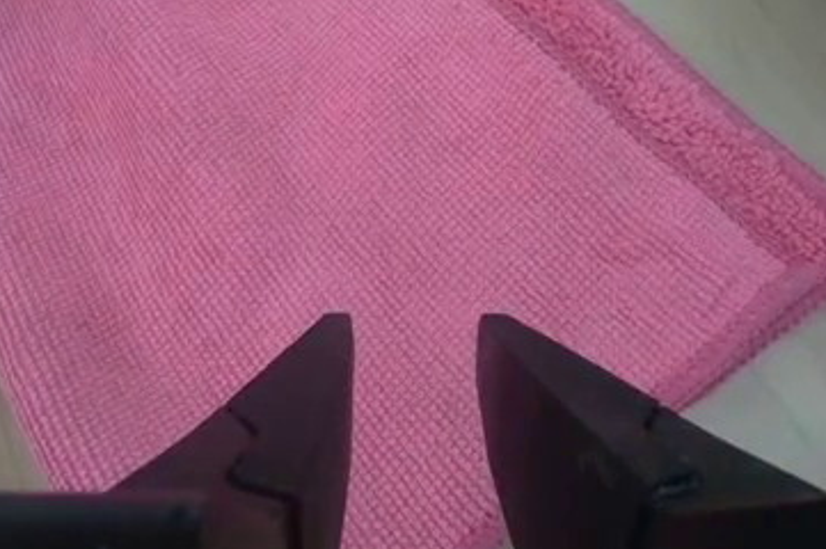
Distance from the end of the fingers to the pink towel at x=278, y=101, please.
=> The gap between the jaw tips and the pink towel at x=278, y=101 is about 9 centimeters.
